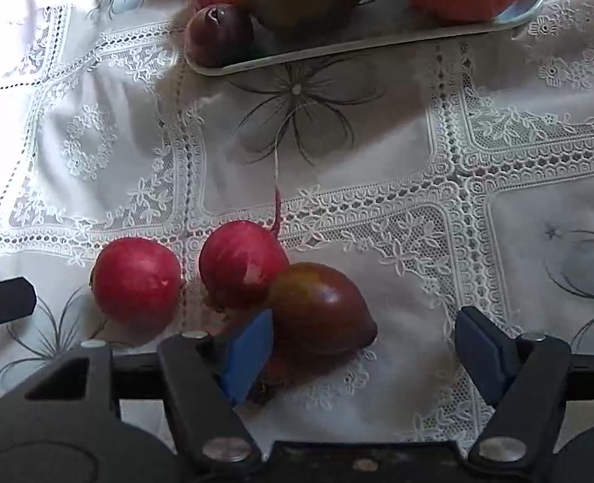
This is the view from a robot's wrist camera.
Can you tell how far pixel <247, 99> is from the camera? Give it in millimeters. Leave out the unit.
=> 229
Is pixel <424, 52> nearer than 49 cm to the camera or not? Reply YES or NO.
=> YES
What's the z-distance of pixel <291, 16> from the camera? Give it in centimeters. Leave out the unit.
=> 20.8
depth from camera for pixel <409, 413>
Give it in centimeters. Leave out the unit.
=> 16.4
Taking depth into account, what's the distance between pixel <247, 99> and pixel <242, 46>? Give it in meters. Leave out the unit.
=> 0.027
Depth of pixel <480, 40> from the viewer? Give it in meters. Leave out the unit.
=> 0.192
